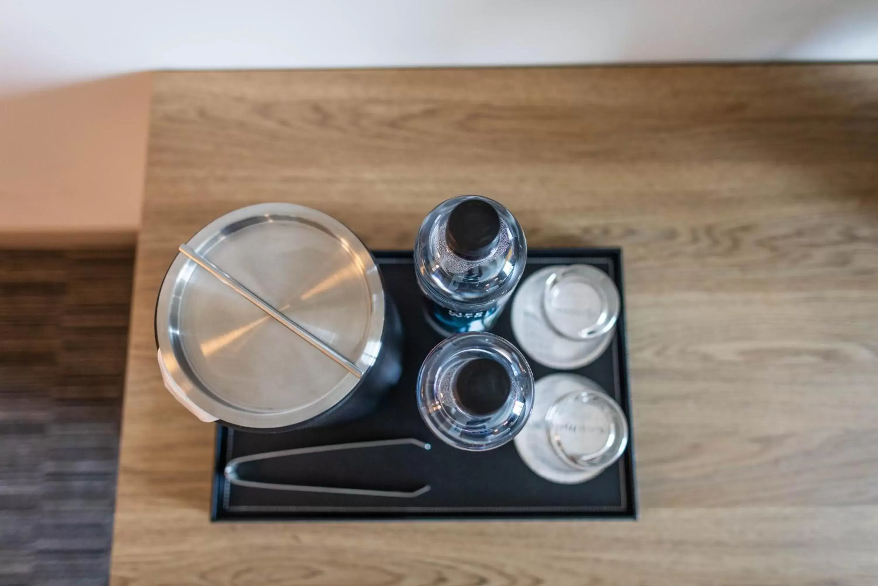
The maximum extent of the black rectangular tray @ <439, 463> is roughly 363 millimetres.
The black rectangular tray @ <439, 463> is at a depth of 612 millimetres.
End to end, the metal tongs @ <330, 490> span about 172 millimetres.
In this image, the depth of the metal tongs @ <330, 490> is roughly 605 millimetres.
The breadth of the black bottle cap @ <472, 228> is about 34 millimetres.
The distance from the camera to the glass water bottle @ <469, 262> comes out to 482 millimetres.
A gripper closing on the glass water bottle @ <469, 262> needs an opening of about 78 millimetres.
For the metal tongs @ <330, 490>, the width is 38 millimetres.
